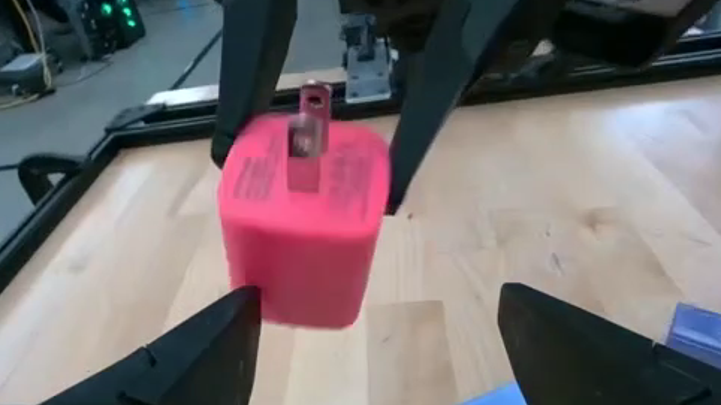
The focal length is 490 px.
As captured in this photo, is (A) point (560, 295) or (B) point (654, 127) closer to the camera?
(A) point (560, 295)

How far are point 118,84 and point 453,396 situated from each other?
12.327ft

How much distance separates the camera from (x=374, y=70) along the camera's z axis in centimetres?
59.2

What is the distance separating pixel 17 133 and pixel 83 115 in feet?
1.357

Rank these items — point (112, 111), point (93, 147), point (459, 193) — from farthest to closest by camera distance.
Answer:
point (112, 111)
point (93, 147)
point (459, 193)

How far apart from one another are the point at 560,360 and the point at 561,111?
1.507 feet

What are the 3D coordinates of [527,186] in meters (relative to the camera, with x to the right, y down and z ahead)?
(0.134, -0.013, 0.400)

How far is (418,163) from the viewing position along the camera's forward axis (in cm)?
10.9

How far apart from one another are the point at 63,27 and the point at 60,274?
4.529m

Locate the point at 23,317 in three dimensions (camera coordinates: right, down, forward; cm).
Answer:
(-25.1, 8.6, 34.2)

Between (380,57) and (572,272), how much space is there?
405mm

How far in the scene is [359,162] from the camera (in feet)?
0.337

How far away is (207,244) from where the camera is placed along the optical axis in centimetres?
38.9

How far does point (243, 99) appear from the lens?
0.360ft

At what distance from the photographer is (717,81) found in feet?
1.654

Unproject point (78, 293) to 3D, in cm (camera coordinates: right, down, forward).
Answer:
(-21.7, 7.0, 35.7)

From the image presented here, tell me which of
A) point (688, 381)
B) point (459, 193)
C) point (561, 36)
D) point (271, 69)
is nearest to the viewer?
point (688, 381)

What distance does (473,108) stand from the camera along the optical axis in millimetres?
525

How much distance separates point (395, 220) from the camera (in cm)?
38.4

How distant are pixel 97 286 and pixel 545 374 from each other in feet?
1.195

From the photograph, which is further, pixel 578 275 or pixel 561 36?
pixel 578 275

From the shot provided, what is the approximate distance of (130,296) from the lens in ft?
1.142

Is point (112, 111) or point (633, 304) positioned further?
point (112, 111)
